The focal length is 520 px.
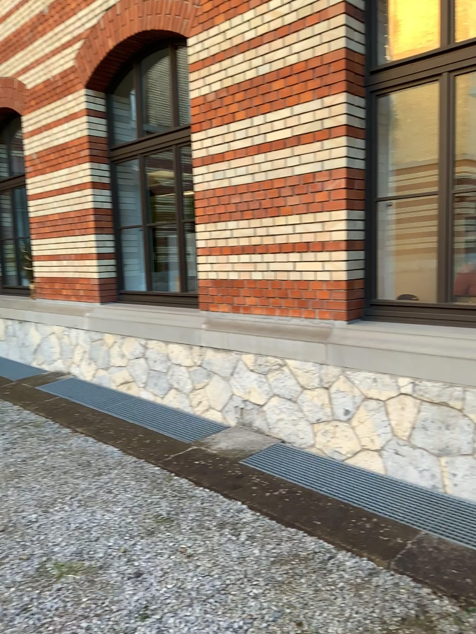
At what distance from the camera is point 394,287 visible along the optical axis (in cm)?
417

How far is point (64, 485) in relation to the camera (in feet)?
11.3

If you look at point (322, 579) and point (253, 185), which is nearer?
point (322, 579)

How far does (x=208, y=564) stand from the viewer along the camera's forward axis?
2541 millimetres

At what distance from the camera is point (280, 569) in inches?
98.0

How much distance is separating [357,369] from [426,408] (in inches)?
20.5

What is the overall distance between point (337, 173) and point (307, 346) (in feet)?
4.13

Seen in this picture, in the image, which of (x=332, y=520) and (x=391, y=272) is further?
(x=391, y=272)

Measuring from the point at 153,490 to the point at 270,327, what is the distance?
153 cm

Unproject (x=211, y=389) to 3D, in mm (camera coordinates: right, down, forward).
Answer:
(-231, 695, 4621)

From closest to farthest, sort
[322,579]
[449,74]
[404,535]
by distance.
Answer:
[322,579] < [404,535] < [449,74]

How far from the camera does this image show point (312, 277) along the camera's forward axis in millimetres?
3893

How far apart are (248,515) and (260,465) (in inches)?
25.1

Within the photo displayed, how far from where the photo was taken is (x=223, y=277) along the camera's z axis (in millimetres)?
4531

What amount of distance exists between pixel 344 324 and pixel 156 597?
210cm

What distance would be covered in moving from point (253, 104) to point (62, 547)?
3.32 meters

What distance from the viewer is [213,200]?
4512 millimetres

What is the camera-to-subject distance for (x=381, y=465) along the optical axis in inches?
137

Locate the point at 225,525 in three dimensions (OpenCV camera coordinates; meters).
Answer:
(-0.06, 1.19, 2.90)

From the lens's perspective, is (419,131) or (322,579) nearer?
(322,579)

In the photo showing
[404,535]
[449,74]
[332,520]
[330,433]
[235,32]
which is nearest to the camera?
[404,535]

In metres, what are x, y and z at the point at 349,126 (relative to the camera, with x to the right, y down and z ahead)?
(0.78, -1.27, 3.61)

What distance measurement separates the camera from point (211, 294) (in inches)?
183
